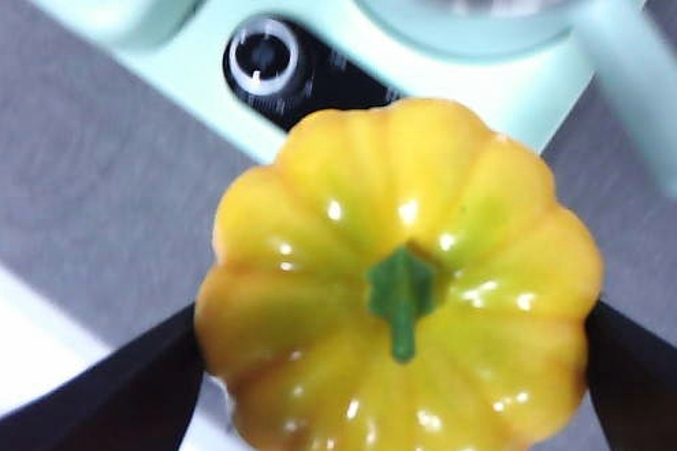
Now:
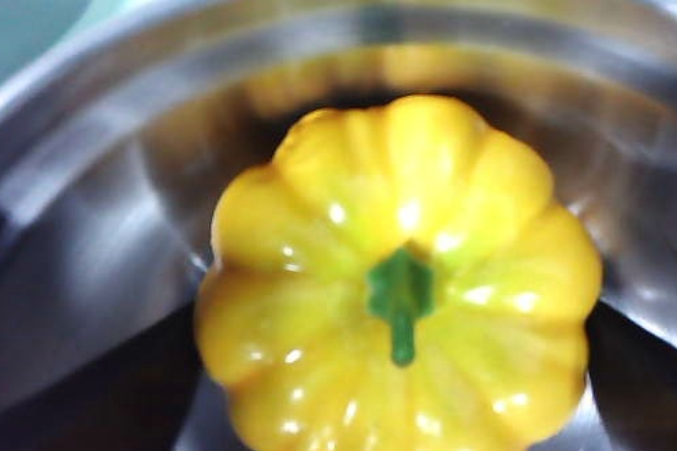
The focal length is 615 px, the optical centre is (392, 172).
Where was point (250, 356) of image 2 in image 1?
moved
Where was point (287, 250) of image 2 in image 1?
moved
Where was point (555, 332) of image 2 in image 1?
moved
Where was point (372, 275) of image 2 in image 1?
moved
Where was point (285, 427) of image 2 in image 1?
moved
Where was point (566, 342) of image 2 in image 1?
moved
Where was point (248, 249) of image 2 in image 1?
moved
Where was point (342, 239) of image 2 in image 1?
moved
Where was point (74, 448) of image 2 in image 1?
on the gripper
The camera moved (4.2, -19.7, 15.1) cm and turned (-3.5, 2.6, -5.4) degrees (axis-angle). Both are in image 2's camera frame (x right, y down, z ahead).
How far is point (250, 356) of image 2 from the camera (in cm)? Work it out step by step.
Same point in image 1: it moved, so can't triangulate
Depth ≈ 9.9 cm
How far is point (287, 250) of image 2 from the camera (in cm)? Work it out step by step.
Same point in image 1: it moved, so can't triangulate
Depth ≈ 10.2 cm
